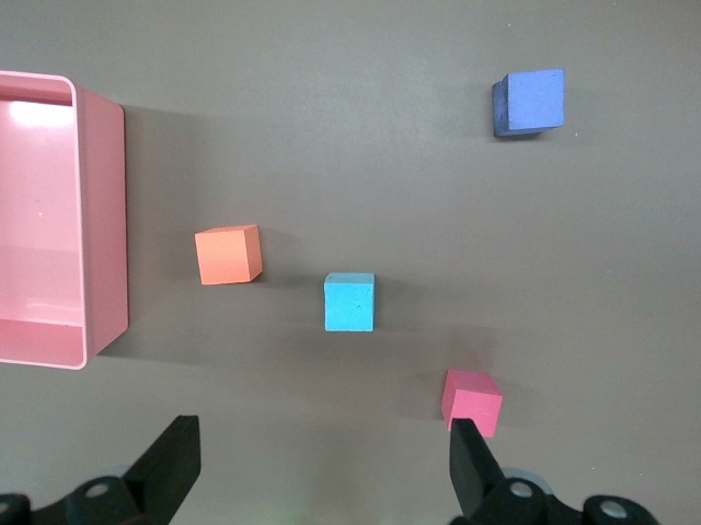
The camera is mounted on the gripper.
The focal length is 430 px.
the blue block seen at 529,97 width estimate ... 75 mm
